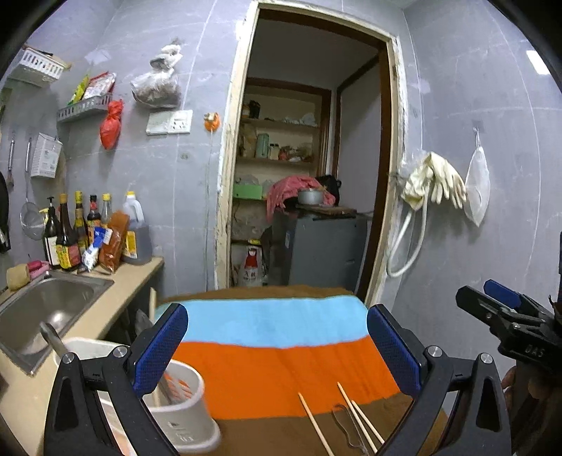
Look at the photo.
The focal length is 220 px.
<question>Where along the depth axis is the spot at pixel [201, 75], counting from the camera? (in cm) Leave out the unit.</question>
<answer>58</answer>
<question>Next, the distance between the spot at pixel [401, 393] and the spot at pixel [451, 156]. (in cm) Leave out the unit.</question>
<answer>85</answer>
<question>Quick sanity check: the spot at pixel [451, 156] more than 50 cm out from the camera? (Y/N)</question>
<answer>Y.</answer>
<question>From where this photo was taken, how far away is the spot at pixel [189, 152]? (in cm) Leave out the unit.</question>
<answer>66</answer>
<question>What's nearer the camera in this picture, the spot at pixel [387, 157] or the spot at pixel [190, 375]?</question>
<answer>spot at pixel [190, 375]</answer>
<question>Estimate how far the spot at pixel [449, 211] lies from the spot at pixel [201, 75] in the physical scene. (in cm) Leave out the unit.</question>
<answer>107</answer>
<question>Which of the spot at pixel [449, 211] and the spot at pixel [401, 393] is at the front, depth-wise?</question>
<answer>spot at pixel [401, 393]</answer>
